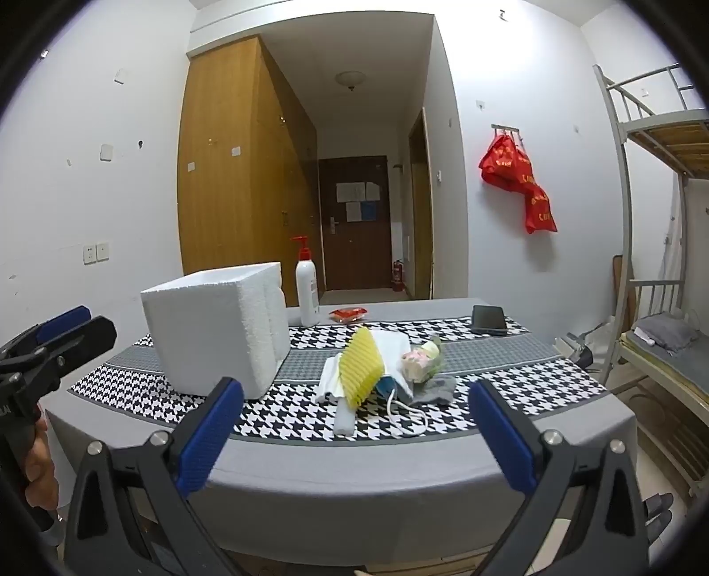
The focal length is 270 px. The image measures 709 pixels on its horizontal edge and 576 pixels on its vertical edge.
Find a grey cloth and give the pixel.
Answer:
(437,390)

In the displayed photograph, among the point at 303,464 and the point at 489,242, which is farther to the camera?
the point at 489,242

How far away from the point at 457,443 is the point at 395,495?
8.8 cm

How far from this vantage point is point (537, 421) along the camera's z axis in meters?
0.241

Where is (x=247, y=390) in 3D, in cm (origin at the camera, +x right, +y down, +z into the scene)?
(-14.2, 11.7, 32.7)

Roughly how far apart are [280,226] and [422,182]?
1.621m

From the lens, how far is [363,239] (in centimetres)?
405.7

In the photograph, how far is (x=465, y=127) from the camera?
1.239 m

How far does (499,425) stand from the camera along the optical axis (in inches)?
3.09

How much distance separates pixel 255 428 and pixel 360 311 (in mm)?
387

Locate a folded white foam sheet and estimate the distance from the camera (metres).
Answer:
[390,349], 0.367 metres

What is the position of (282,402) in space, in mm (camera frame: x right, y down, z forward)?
(-96, 133, 334)

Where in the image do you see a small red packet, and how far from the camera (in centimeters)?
(348, 313), 61.4 centimeters

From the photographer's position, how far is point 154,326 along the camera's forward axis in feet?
1.003

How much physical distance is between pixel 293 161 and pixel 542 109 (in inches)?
90.53

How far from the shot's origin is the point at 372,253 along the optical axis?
13.469ft

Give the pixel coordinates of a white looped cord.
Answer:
[406, 414]

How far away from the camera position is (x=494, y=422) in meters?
0.082

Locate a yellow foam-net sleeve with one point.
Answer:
[360,370]

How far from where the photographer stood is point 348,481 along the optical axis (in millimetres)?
206

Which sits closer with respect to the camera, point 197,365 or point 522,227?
point 197,365

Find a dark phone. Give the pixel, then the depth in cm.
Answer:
[488,319], 54.5 cm

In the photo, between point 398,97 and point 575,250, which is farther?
point 398,97
